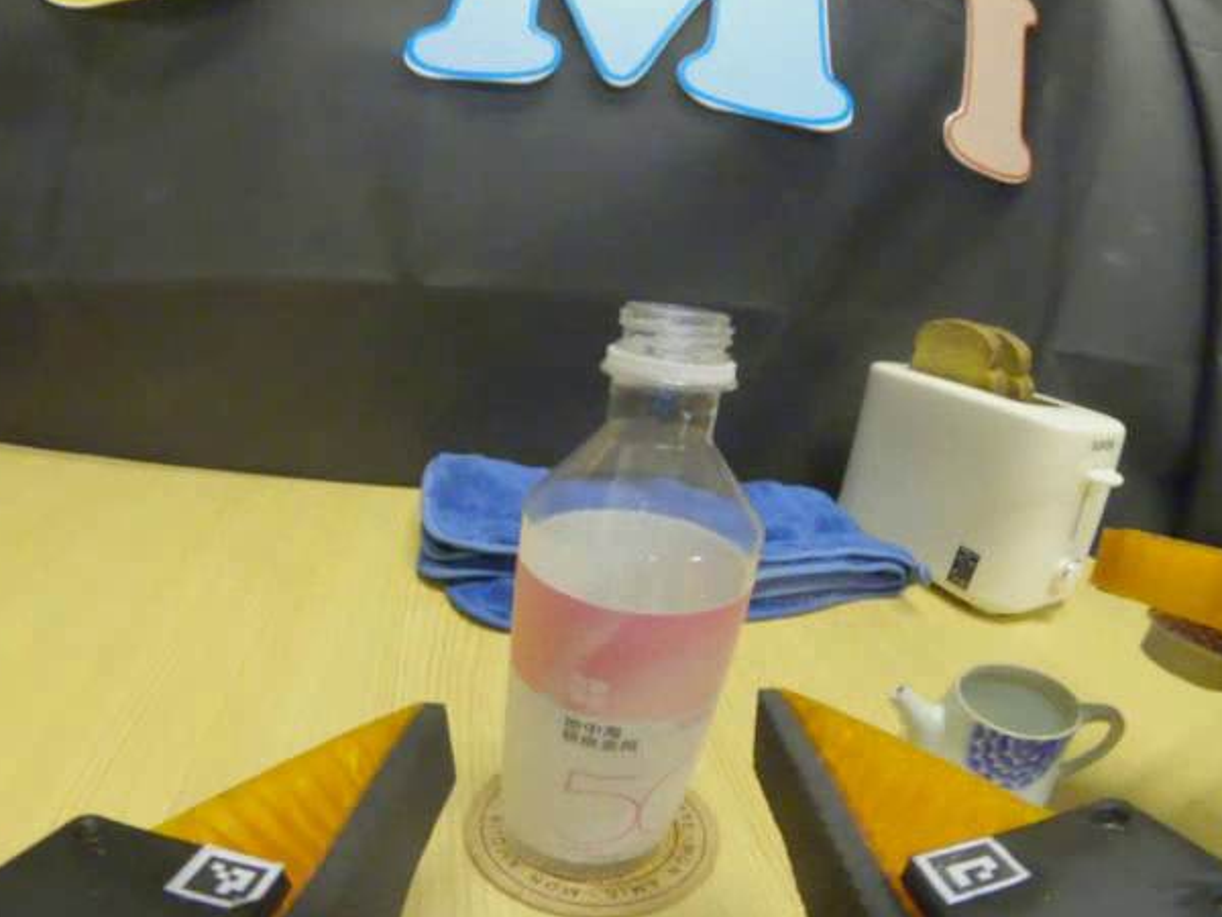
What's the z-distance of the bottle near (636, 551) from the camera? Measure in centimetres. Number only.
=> 13.6
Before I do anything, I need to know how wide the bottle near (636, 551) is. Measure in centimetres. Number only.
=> 5.5
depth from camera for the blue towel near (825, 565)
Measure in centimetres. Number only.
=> 41.7
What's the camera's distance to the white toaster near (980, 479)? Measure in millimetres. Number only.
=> 400
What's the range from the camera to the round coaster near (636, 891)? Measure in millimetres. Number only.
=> 172
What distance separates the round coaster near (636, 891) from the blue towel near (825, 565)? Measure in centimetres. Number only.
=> 29.6
